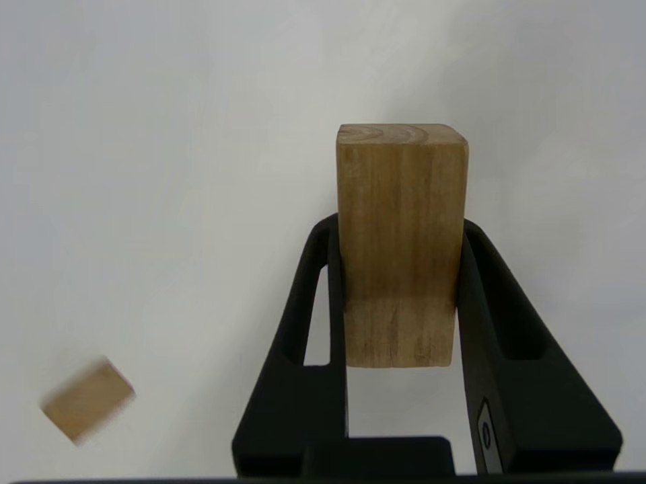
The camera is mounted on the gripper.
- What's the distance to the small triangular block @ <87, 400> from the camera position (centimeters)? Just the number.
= 23
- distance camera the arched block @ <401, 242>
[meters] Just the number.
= 0.10
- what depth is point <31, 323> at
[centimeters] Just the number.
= 24
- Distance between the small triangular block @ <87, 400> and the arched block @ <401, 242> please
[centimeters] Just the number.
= 21
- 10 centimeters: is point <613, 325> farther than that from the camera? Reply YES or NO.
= YES
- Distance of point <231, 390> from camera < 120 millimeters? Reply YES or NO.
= NO
